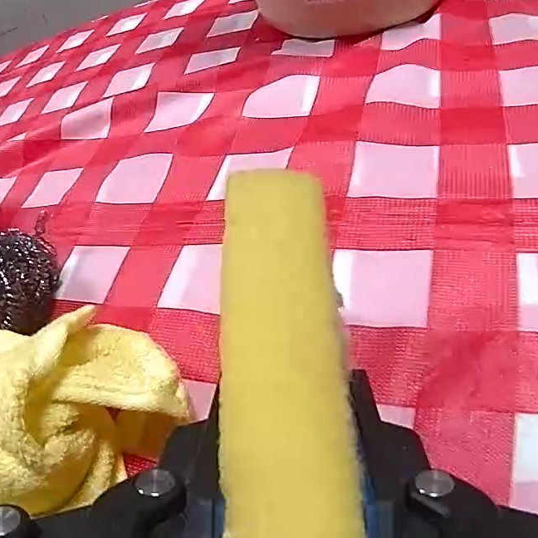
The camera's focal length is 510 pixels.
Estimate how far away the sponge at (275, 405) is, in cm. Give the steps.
True size ≈ 2.3 cm
Endpoints: (219, 408), (350, 403)
Size in the image = √((350 - 219)² + (408 - 403)²) = 131 px
Depth = focal length × true size / size in the image = 510 × 2.3 / 131 = 9.0 cm
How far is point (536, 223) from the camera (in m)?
0.164
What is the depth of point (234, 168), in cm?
22.9
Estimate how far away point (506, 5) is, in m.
0.260
